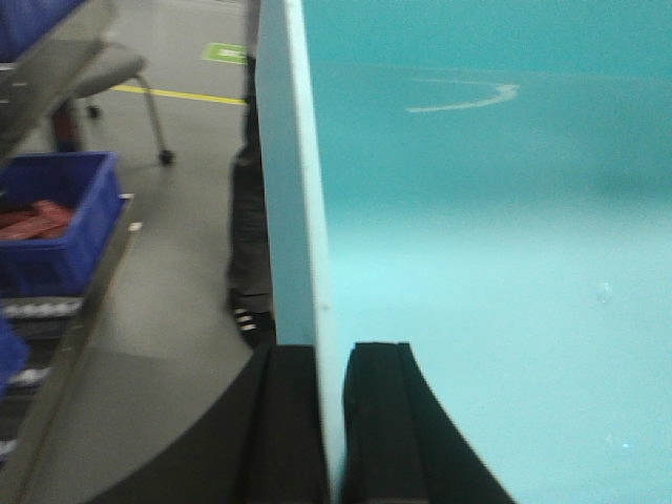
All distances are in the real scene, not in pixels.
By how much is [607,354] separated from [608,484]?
5.3cm

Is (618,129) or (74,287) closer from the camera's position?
(618,129)

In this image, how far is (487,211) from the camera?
0.245 metres

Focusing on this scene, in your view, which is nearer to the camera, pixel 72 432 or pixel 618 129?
pixel 618 129

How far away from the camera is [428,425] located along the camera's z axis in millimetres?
85

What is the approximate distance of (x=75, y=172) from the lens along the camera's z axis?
5.084 ft

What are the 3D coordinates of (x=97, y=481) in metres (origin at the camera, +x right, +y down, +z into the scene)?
(-0.494, 0.547, 1.136)

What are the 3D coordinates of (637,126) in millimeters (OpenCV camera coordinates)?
(165, -55, 275)

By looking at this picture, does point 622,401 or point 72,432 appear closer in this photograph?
point 622,401

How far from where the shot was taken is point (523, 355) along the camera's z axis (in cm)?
22.6

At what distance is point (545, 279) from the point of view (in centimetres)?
23.7

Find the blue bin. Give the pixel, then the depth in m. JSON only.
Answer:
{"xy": [88, 237], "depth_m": 1.429}

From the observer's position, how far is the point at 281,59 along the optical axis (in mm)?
186

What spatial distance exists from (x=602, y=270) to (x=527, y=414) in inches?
3.00

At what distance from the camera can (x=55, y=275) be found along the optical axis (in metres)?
1.322

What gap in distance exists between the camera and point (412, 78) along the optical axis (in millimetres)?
258

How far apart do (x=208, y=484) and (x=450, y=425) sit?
0.040 meters
